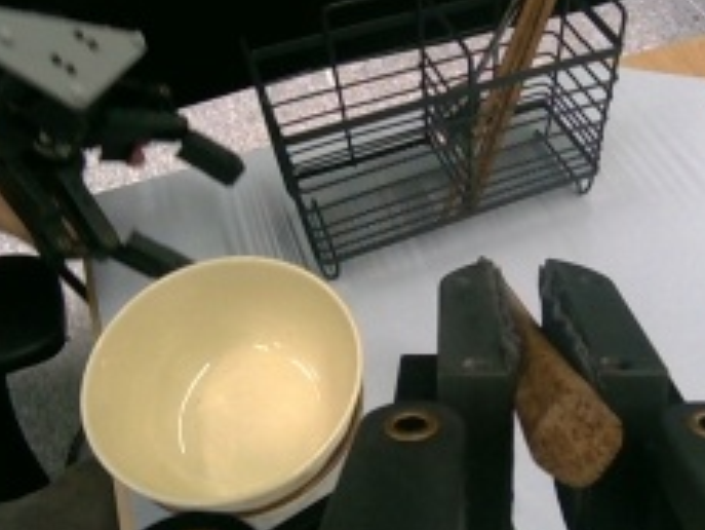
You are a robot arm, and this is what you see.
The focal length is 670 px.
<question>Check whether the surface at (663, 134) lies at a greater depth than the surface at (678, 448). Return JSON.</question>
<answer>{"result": true}</answer>
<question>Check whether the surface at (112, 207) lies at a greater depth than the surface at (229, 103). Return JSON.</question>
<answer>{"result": false}</answer>
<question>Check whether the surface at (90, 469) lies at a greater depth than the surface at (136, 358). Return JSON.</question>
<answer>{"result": true}</answer>
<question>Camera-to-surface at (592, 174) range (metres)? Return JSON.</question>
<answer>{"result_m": 0.447}</answer>
